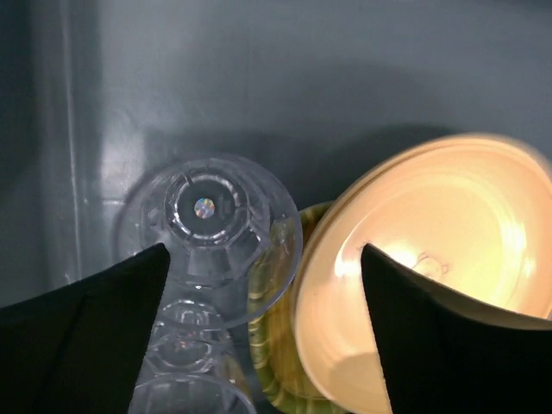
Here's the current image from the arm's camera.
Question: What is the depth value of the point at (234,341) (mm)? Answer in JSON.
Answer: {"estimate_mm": 258}

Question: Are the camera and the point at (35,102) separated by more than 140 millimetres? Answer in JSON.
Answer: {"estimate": true}

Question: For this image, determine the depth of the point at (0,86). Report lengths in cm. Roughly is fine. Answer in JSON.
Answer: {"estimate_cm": 16}

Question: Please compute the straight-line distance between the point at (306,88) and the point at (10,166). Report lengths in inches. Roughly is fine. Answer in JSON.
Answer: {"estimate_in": 7}

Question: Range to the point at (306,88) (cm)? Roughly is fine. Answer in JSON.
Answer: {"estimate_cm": 24}

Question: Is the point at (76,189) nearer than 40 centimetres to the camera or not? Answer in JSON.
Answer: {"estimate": true}

